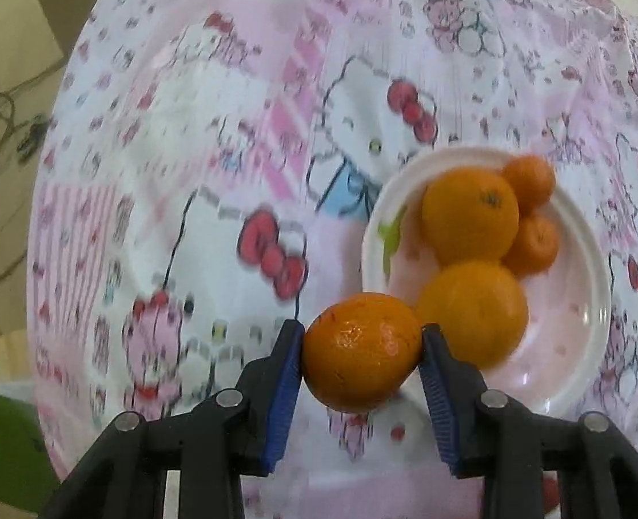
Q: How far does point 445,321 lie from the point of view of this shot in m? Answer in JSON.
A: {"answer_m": 0.166}
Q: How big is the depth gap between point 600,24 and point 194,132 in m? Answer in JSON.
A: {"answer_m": 0.115}
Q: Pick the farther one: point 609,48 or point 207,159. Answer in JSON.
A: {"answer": "point 609,48"}
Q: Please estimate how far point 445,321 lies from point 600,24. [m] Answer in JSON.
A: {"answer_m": 0.519}
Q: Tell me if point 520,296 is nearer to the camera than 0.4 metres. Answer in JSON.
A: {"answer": true}
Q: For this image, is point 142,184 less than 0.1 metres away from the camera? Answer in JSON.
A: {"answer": false}
